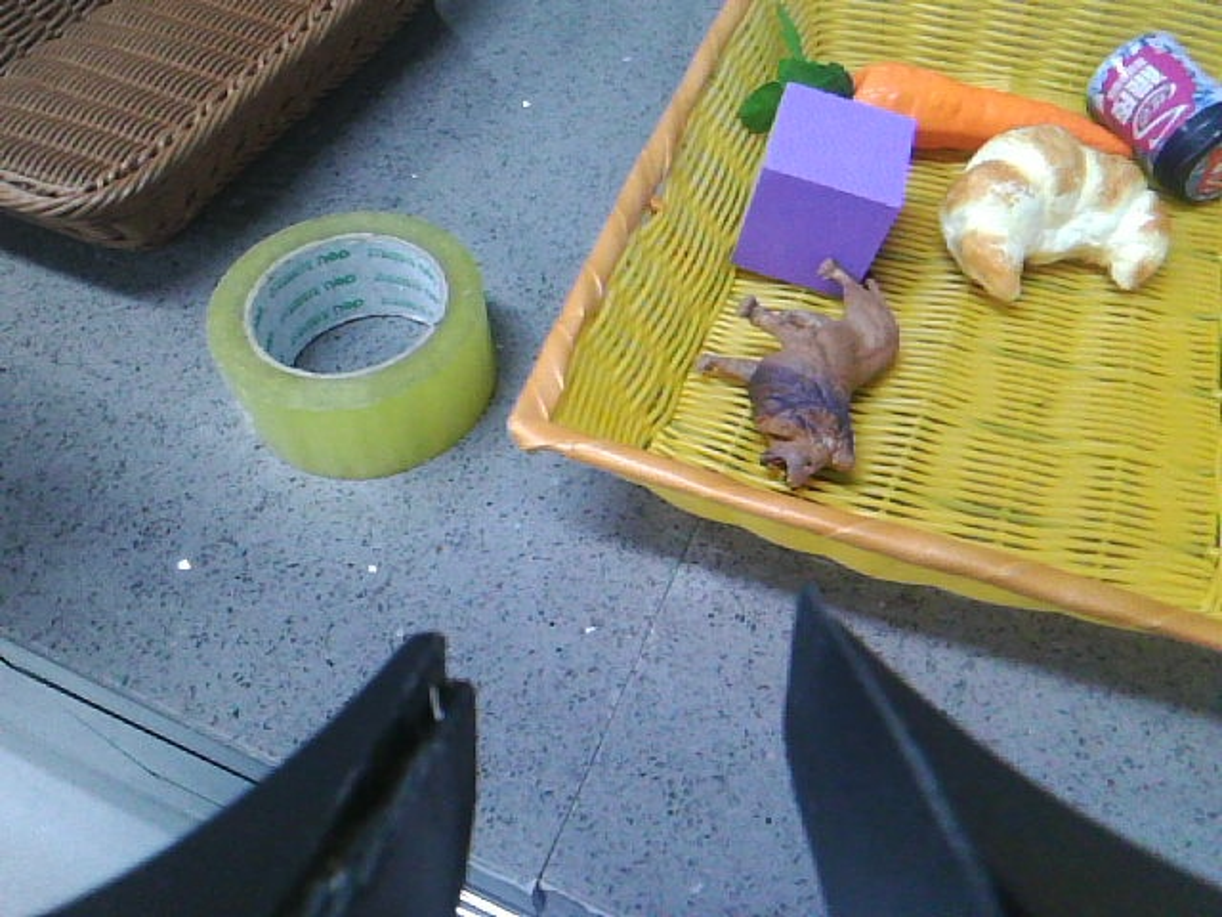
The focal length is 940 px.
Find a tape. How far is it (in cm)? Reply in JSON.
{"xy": [329, 272], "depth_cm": 41.6}
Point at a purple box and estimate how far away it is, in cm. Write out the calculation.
Location: (833, 172)
Edge pixels: (801, 284), (857, 101)
Apparent size = sqrt((857 - 801)**2 + (284 - 101)**2) = 191 px
True size ~ 8.2 cm
Depth = focal length * true size / apparent size = 940 * 8.2 / 191 = 40.4 cm
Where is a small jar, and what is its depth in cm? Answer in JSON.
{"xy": [1152, 94], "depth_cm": 45.1}
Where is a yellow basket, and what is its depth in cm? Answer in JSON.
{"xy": [1037, 472], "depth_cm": 37.6}
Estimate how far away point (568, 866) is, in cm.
30.1
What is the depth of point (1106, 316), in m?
0.428
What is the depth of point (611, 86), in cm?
54.9
